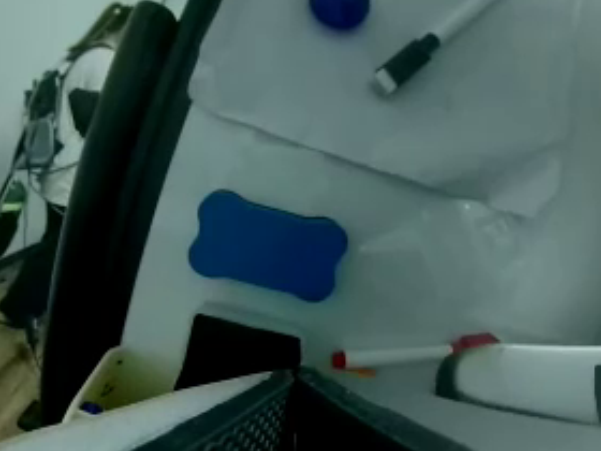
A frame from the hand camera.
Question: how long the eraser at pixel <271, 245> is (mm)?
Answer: 67 mm.

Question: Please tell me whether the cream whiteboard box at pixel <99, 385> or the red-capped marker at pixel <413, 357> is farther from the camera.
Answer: The red-capped marker.

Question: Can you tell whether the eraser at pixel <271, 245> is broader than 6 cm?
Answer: No.

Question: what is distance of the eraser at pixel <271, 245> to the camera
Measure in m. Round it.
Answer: 0.15 m.

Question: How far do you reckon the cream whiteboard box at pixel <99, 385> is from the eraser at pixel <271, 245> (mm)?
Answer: 114 mm.

